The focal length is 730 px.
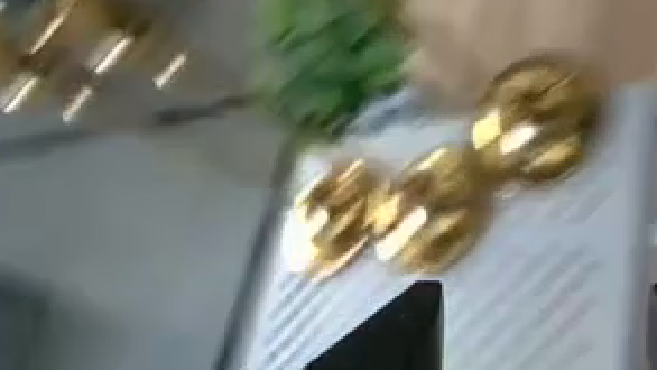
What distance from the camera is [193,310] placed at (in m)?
2.463

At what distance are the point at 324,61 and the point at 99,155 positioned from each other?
312.5cm

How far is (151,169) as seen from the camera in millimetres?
3100

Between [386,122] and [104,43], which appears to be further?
[386,122]

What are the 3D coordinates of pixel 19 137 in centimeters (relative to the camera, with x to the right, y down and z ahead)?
(-163.9, -25.1, 437.3)

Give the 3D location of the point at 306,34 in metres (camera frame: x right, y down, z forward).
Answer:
(-0.014, -0.109, 0.545)

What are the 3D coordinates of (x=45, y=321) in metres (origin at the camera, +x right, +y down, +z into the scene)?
(-1.101, 0.552, 3.172)

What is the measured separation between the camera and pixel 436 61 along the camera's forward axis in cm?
65.9

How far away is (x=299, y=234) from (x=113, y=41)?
186 millimetres

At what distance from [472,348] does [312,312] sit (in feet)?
0.366

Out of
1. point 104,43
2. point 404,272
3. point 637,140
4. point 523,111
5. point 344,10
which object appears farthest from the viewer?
point 344,10

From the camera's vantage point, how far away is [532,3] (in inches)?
23.68

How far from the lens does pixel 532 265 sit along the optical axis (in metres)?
0.305

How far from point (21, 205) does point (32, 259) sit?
18.78 inches

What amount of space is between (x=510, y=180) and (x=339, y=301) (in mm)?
114

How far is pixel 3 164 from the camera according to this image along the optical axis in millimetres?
4355

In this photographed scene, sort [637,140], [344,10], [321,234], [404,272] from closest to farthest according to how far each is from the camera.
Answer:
1. [637,140]
2. [404,272]
3. [321,234]
4. [344,10]

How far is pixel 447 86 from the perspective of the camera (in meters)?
0.635

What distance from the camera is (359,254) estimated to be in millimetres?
389

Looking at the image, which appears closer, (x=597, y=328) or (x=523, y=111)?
(x=597, y=328)

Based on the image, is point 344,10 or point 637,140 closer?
point 637,140

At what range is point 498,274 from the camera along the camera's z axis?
0.316 metres

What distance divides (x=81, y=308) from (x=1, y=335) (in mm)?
593
